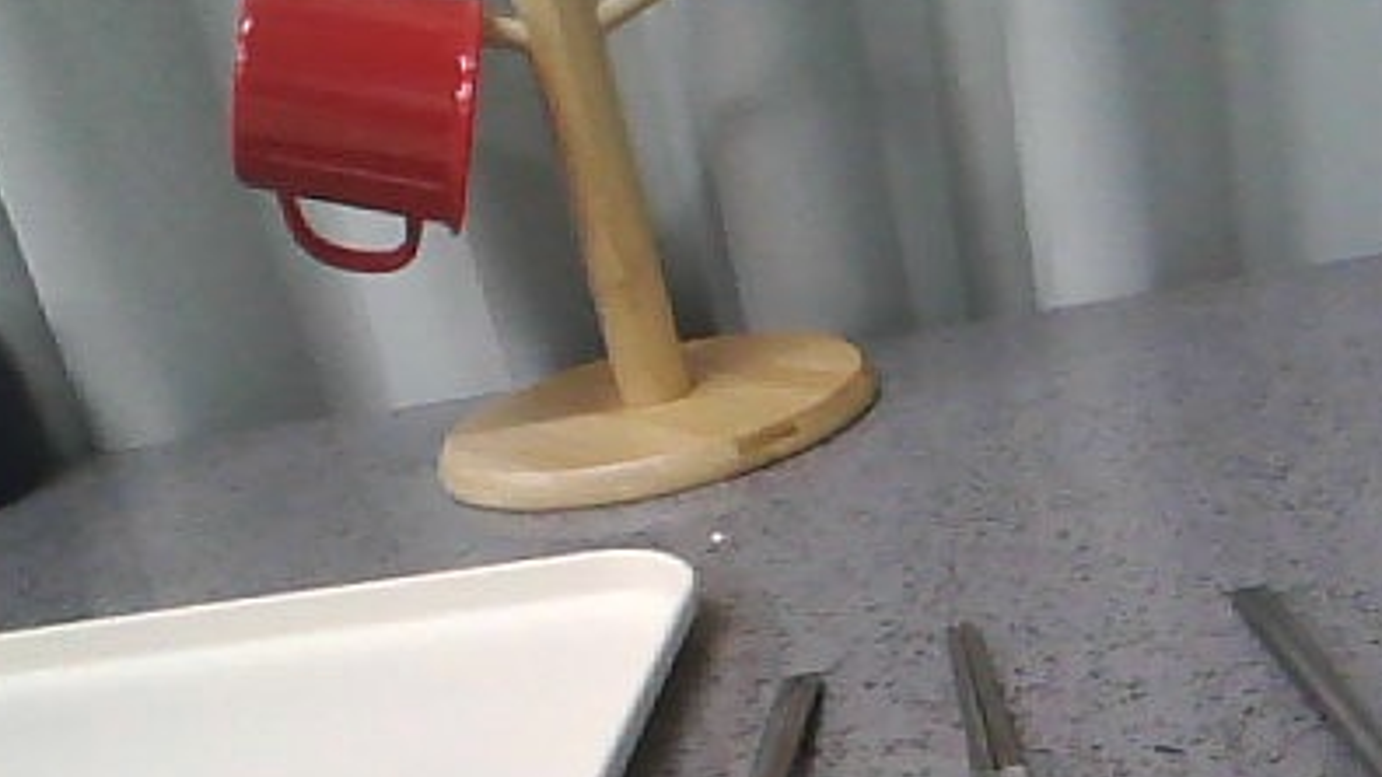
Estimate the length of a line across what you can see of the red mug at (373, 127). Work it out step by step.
Physical size ≈ 6.7 cm
Edges: (234, 110), (470, 139)
Size in pixels = √((470 - 234)² + (139 - 110)²) = 238 px
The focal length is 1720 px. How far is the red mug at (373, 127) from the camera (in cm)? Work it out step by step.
Depth = focal length × physical size / size in pixels = 1720 × 6.7 / 238 = 48.4 cm
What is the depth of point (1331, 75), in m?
0.63
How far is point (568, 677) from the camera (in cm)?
41.2
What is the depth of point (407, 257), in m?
0.56
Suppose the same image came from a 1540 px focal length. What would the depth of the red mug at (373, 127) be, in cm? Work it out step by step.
Depth = focal length × physical size / size in pixels = 1540 × 6.7 / 238 = 43.4 cm
